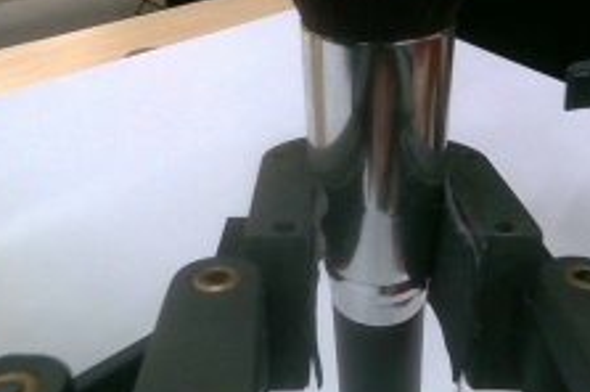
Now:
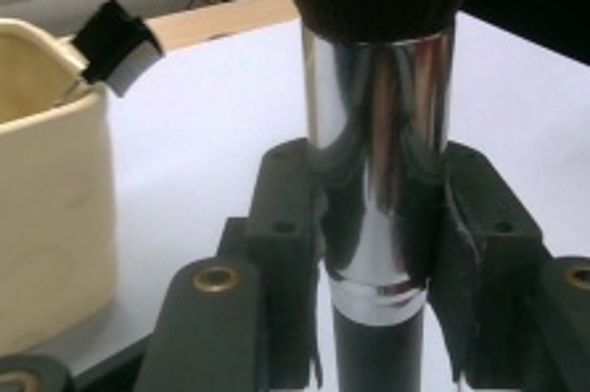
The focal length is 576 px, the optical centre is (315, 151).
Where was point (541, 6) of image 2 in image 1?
[489, 6]
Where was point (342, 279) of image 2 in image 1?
on the gripper
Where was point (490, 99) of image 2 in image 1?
hidden
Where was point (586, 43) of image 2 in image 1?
[535, 42]
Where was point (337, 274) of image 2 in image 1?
on the gripper
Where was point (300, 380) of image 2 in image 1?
on the gripper
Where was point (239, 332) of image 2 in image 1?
on the gripper
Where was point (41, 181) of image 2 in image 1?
out of view
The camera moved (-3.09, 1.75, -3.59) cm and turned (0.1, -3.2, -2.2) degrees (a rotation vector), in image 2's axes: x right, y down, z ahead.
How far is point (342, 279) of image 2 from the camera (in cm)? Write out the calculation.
In image 1: it moves with the camera, so can't triangulate
Estimated depth ≈ 9.1 cm
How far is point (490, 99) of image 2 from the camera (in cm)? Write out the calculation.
In image 1: hidden, so can't triangulate
Estimated depth ≈ 47.4 cm
